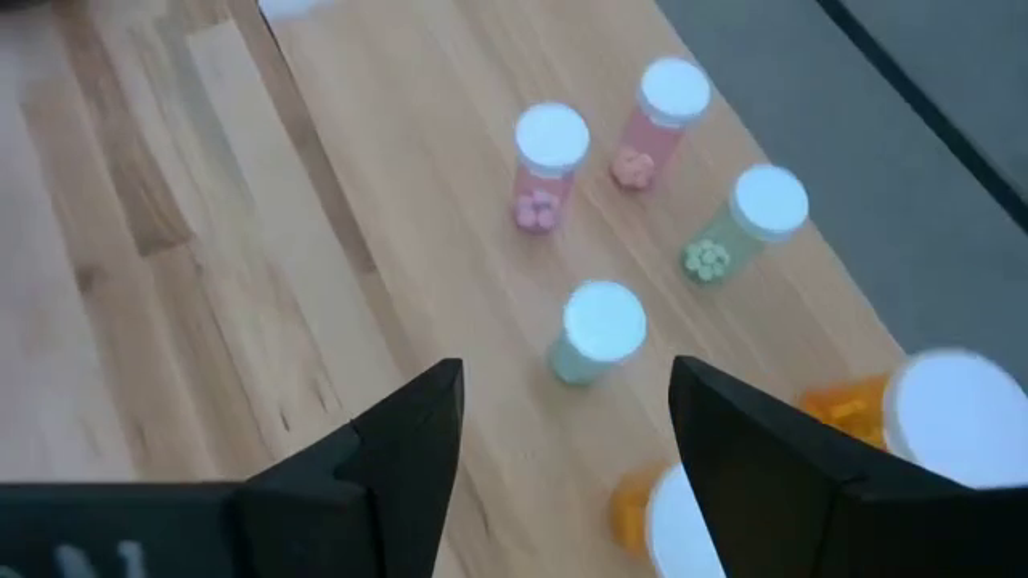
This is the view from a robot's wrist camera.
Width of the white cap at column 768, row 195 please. 1.0 in
